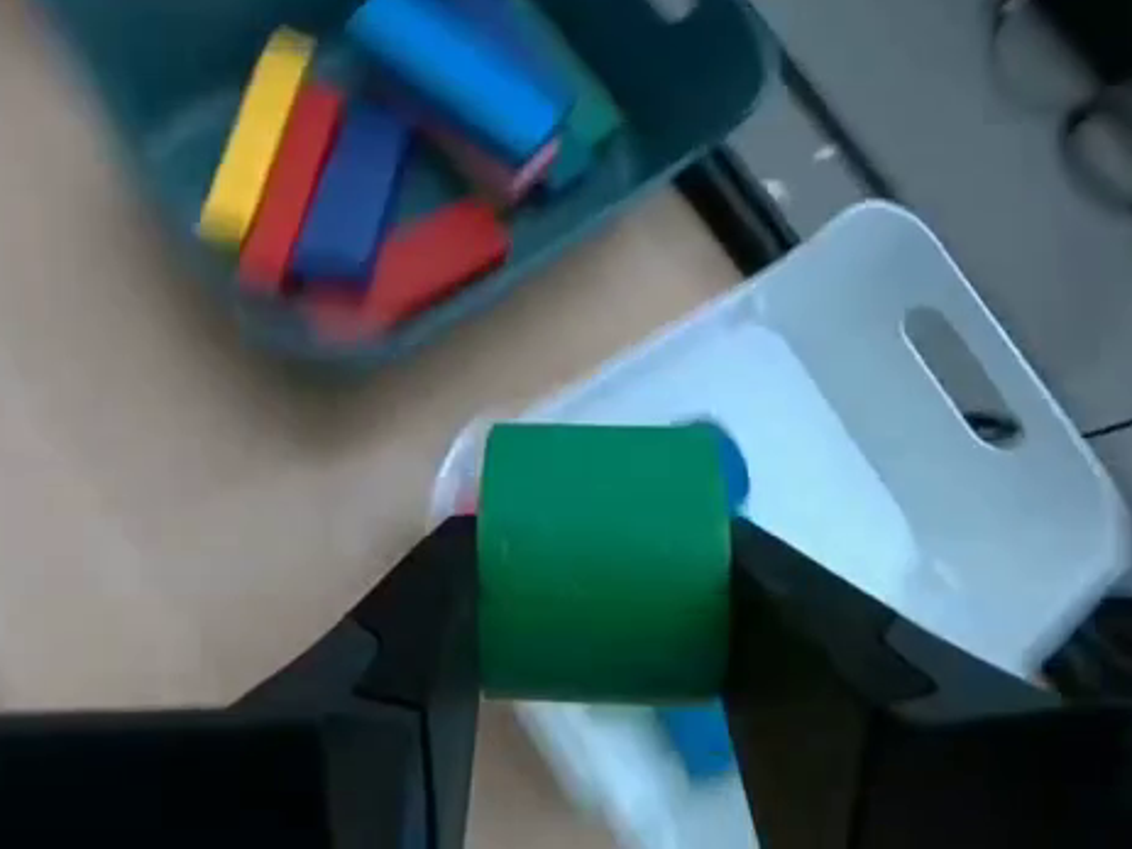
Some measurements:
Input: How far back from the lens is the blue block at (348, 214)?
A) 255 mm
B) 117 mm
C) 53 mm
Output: A
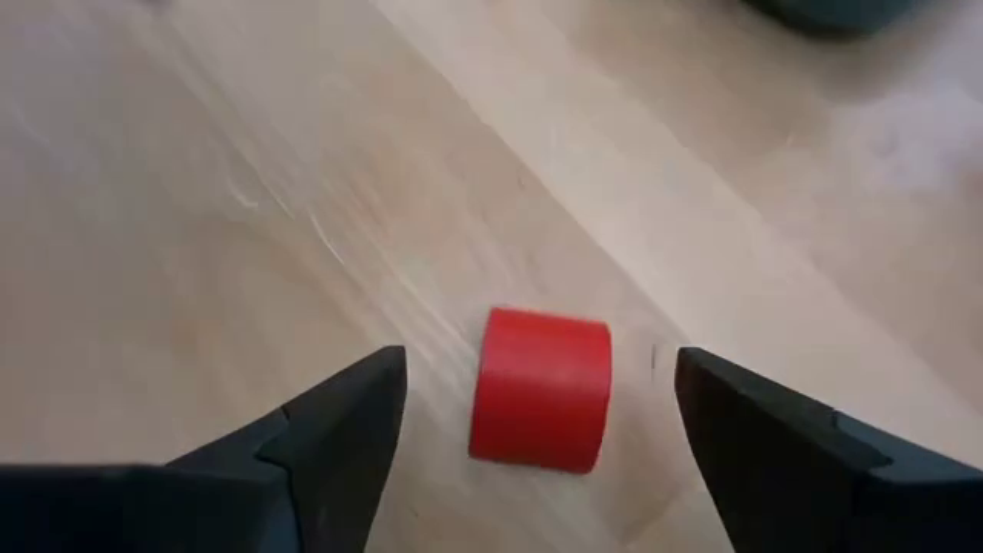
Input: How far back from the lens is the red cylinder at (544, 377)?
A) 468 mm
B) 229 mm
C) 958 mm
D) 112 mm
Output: D
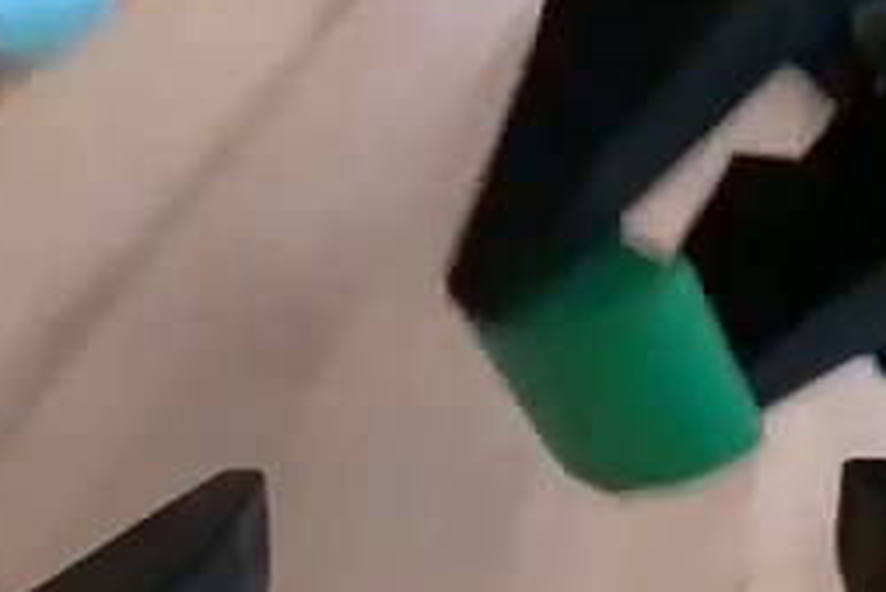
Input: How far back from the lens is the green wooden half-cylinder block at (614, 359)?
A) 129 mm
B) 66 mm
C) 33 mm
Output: A
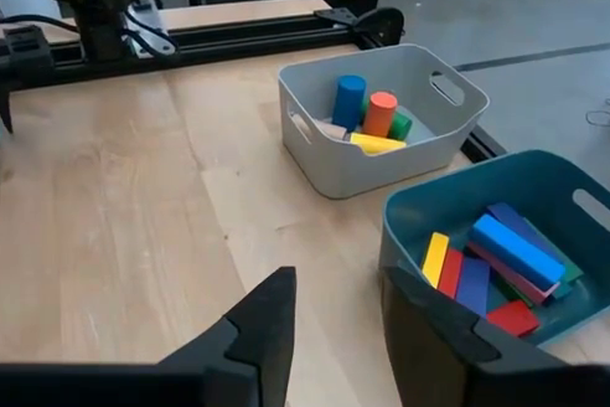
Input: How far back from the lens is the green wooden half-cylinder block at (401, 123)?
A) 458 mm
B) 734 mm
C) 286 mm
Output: A
